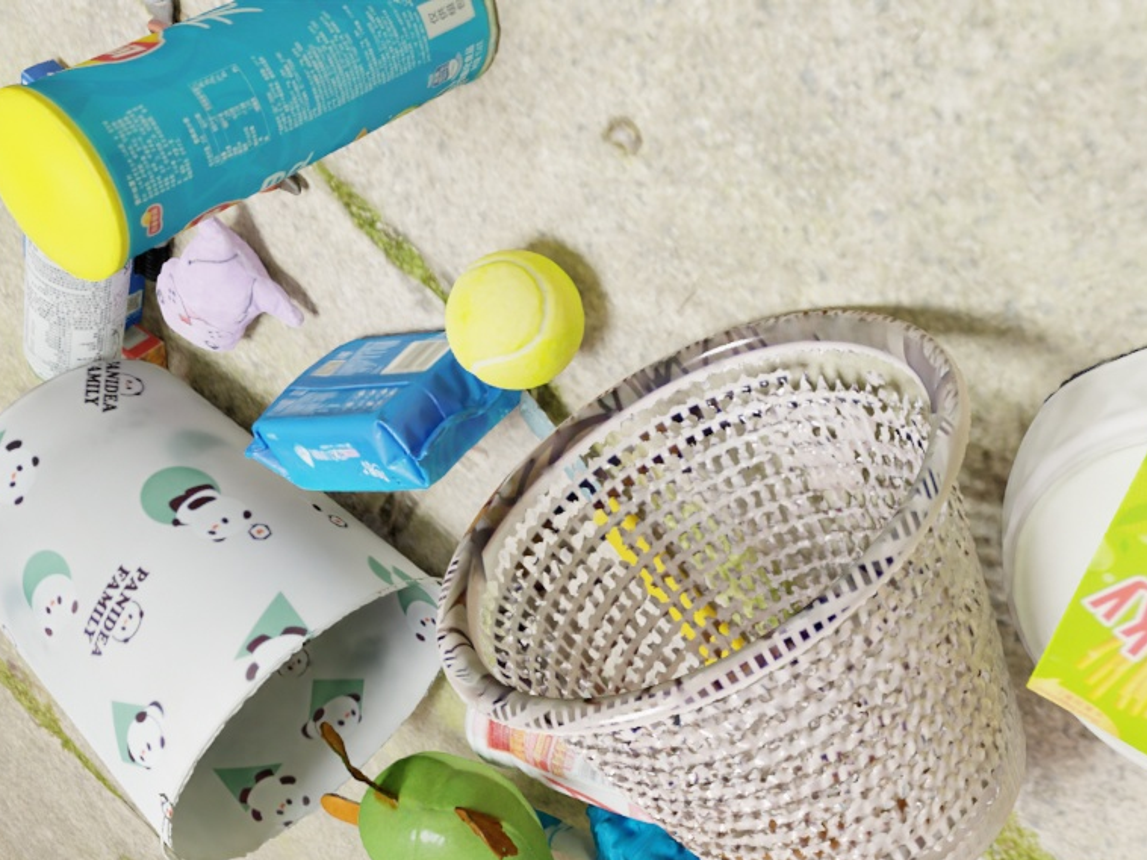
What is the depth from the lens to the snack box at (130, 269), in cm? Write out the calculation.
Edges: (36, 62), (143, 315)
Actual size across the line of sight ≈ 16.9 cm
Apparent size = √((143 - 36)² + (315 - 62)²) = 275 px
Focal length ≈ 1390 px
Distance = focal length · actual size / apparent size = 1390 · 16.9 / 275 = 85.4 cm
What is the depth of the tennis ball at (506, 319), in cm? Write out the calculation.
Edges: (444, 319), (585, 319)
Actual size across the line of sight ≈ 6.6 cm
Apparent size = 585 - 444 = 141 px
Distance = focal length · actual size / apparent size = 1390 · 6.6 / 141 = 65.1 cm
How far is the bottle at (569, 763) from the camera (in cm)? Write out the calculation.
Edges: (465, 732), (652, 817)
Actual size across the line of sight ≈ 12.0 cm
Apparent size = √((652 - 465)² + (817 - 732)²) = 205 px
Distance = focal length · actual size / apparent size = 1390 · 12.0 / 205 = 81.4 cm
